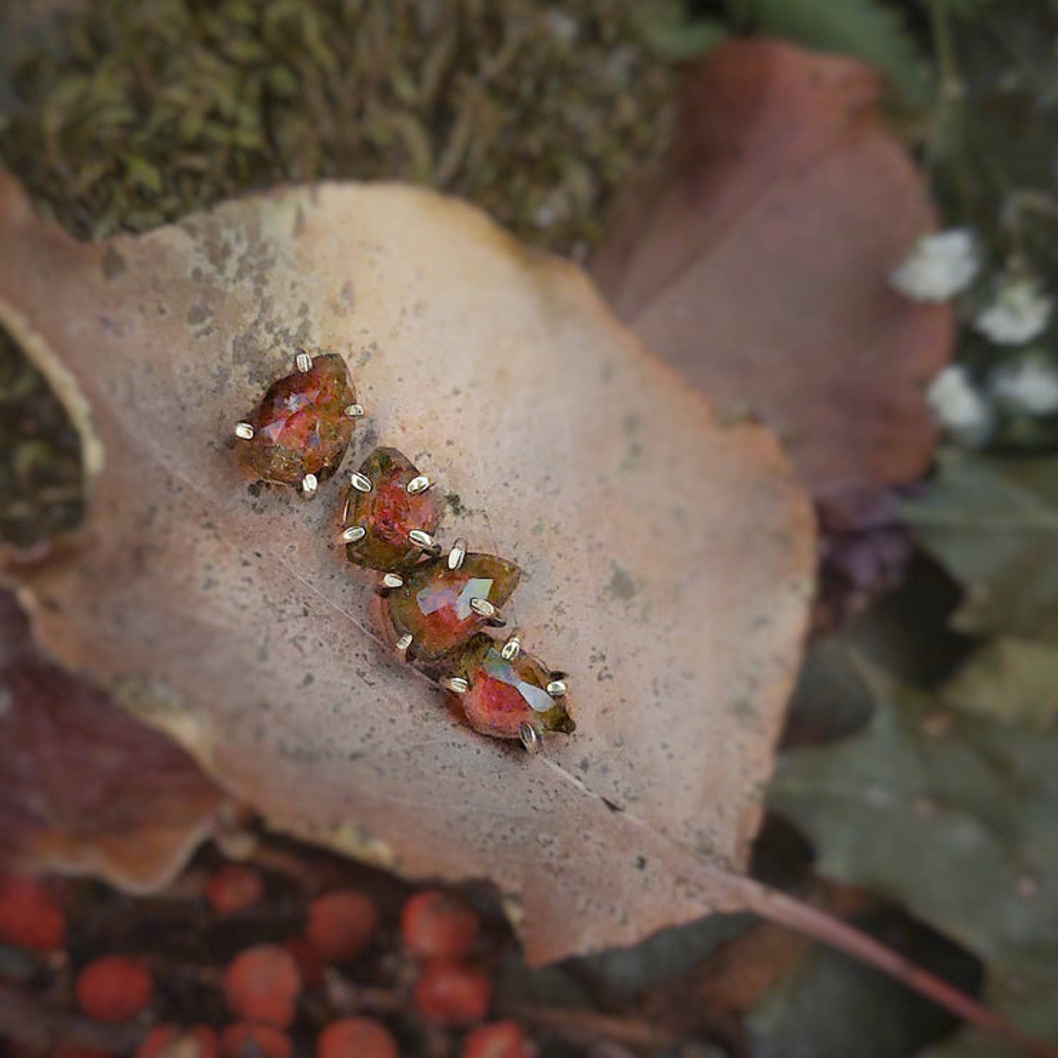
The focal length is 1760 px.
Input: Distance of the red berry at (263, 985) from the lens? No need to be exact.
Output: roughly 13 cm
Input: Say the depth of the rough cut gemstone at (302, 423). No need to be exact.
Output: roughly 9 cm
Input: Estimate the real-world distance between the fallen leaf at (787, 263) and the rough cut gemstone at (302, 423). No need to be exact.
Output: roughly 6 cm
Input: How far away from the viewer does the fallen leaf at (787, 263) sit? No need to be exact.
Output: roughly 14 cm
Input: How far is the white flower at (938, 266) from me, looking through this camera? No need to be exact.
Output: roughly 14 cm
